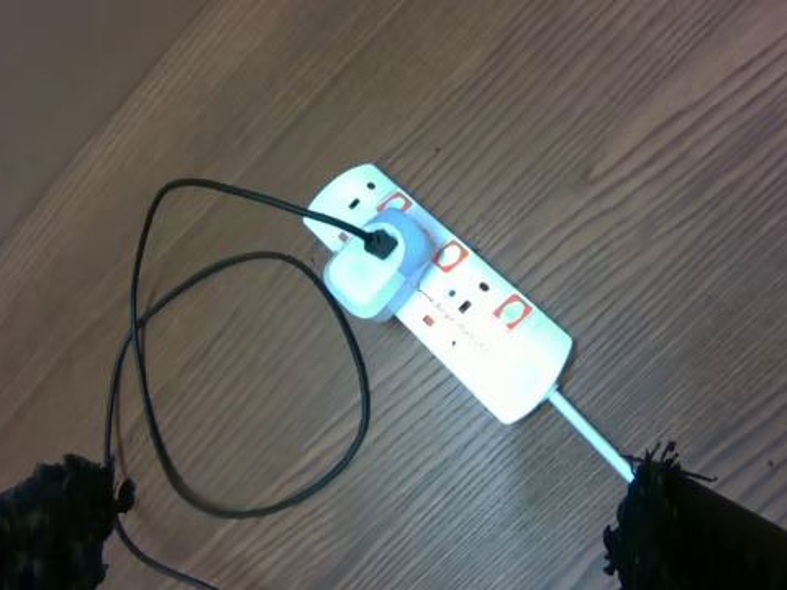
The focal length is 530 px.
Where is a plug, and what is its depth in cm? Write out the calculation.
Position in the image: (374, 269)
Opposite edges: (343, 305), (421, 228)
Apparent span = sqrt((421 - 343)^2 + (305 - 228)^2) = 110 px
Physical span ≈ 6.8 cm
Distance from the camera = focal length * physical span / apparent span = 530 * 6.8 / 110 = 32.8 cm
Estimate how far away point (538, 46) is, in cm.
38.1
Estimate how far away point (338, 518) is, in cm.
36.4
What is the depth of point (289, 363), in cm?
40.0
